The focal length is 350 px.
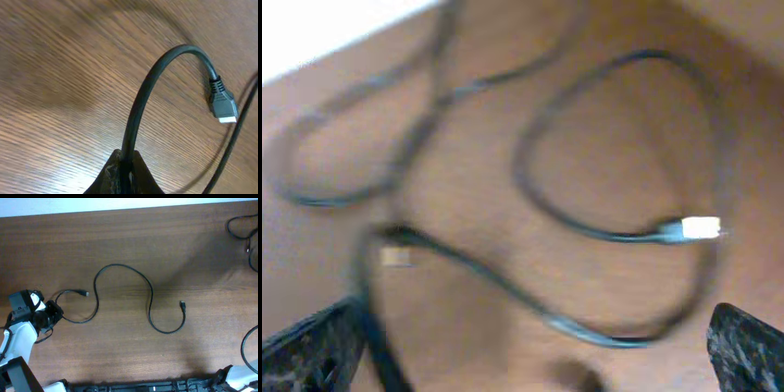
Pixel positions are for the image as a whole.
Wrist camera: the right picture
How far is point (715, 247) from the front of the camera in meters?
0.221

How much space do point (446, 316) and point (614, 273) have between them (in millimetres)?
109

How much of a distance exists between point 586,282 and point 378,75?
27.3cm

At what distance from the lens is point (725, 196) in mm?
236

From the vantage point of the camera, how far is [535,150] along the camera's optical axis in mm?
276

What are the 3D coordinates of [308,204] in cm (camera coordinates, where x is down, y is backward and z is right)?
(0.6, -27.9, -16.6)

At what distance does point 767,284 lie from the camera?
20.6 cm

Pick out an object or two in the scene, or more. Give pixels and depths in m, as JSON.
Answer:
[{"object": "plug", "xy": [697, 230], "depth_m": 0.227}]

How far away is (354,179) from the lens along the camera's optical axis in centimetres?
28.5

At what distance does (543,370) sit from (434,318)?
2.93 inches

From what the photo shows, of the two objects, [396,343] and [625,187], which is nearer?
[396,343]

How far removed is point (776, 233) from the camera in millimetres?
219

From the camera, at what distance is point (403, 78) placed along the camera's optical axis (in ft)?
1.096

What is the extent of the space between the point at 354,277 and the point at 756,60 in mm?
364

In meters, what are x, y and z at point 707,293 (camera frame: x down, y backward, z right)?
(0.059, -0.208, 0.112)

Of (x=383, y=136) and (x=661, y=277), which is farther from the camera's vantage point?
(x=383, y=136)

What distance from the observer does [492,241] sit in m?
0.244

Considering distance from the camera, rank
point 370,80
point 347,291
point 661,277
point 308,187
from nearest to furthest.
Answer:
point 661,277
point 347,291
point 308,187
point 370,80
